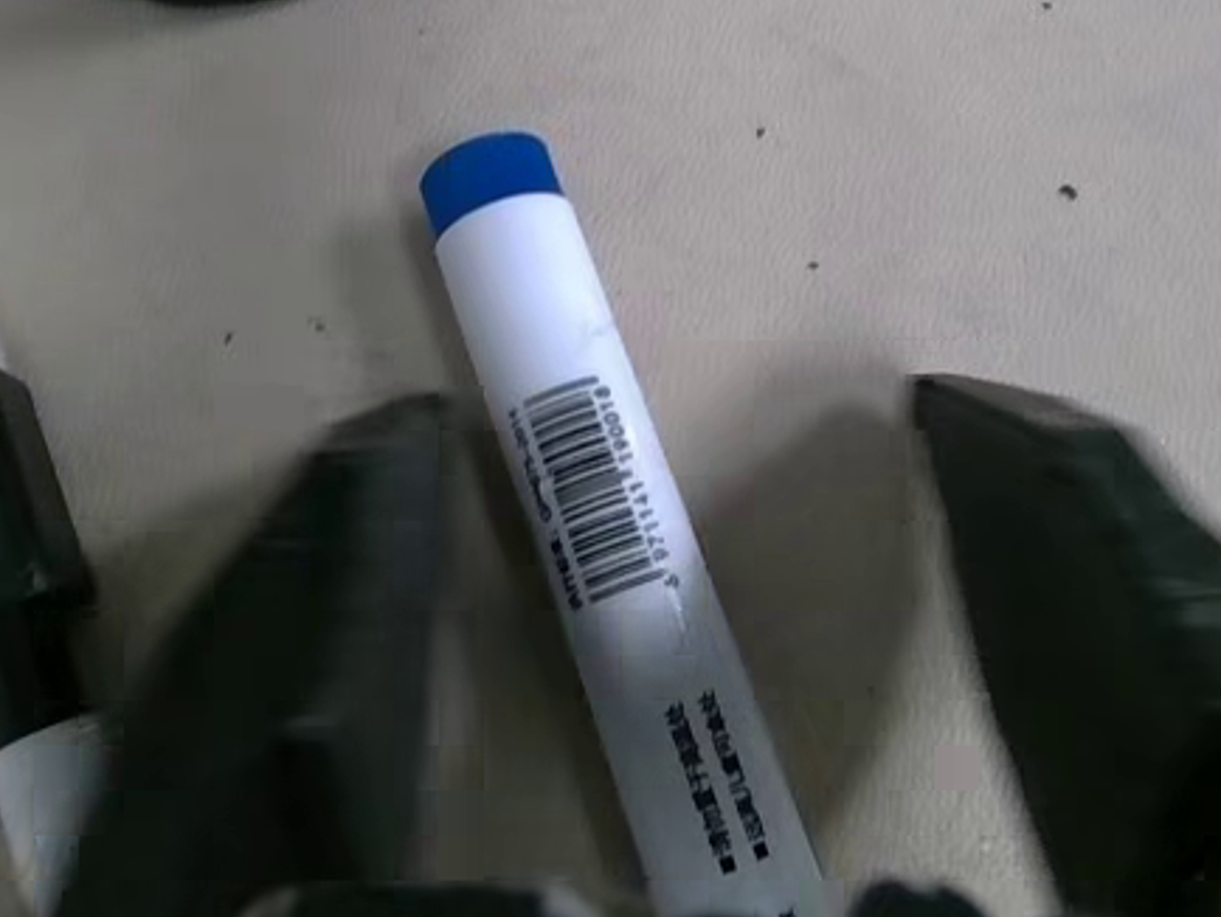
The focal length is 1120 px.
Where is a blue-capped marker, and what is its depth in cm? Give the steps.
Position in the image: (696, 772)
Edge pixels: (556, 588), (693, 536)
Span in the image = √((693 − 556)² + (588 − 536)²) = 147 px
Actual span ≈ 1.2 cm
Distance = focal length × actual span ÷ span in the image = 1120 × 1.2 ÷ 147 = 9.1 cm
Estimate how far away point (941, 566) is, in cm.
10.4
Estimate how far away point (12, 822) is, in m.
0.09
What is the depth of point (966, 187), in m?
0.12
